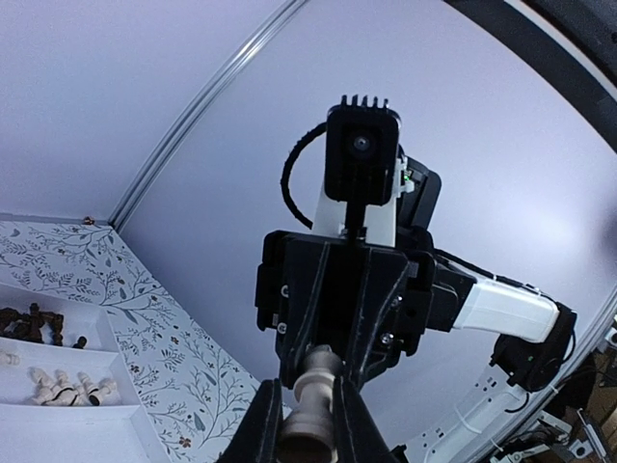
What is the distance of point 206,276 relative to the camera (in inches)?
26.93

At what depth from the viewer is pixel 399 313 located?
17.6cm

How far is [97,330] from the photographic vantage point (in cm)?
39.3

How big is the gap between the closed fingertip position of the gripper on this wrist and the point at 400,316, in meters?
0.102

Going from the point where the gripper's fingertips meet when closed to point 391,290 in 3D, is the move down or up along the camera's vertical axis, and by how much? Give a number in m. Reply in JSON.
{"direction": "up", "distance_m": 0.024}

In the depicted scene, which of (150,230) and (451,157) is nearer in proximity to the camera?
(451,157)

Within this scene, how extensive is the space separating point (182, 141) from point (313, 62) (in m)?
0.348

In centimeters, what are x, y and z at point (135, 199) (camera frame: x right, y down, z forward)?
(-40.5, -6.6, 71.2)

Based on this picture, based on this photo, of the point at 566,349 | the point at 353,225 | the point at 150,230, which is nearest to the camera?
the point at 353,225

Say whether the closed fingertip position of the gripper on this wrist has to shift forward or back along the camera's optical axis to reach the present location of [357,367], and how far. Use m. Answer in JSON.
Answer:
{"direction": "forward", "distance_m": 0.021}

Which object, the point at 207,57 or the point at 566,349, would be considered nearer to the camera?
the point at 566,349

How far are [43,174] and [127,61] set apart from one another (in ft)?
0.818

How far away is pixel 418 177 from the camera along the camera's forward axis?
240 mm

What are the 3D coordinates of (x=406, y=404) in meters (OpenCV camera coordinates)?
(0.213, 0.374, 0.604)

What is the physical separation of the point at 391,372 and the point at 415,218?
18.89 inches

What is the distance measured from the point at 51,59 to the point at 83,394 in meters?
0.449

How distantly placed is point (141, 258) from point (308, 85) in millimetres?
554

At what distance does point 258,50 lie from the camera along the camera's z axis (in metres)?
0.689

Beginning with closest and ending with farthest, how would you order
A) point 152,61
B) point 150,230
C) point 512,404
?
1. point 512,404
2. point 152,61
3. point 150,230

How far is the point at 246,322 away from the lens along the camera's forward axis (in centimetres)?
66.4

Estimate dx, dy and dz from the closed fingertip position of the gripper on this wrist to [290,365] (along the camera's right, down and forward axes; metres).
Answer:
(-0.006, -0.003, 0.016)

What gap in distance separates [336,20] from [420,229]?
0.627m

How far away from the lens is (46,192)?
484mm

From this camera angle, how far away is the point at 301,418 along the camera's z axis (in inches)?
2.83

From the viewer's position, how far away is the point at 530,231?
566 millimetres

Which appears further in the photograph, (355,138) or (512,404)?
(512,404)

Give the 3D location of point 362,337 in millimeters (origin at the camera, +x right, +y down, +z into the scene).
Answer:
(22, 43, 122)
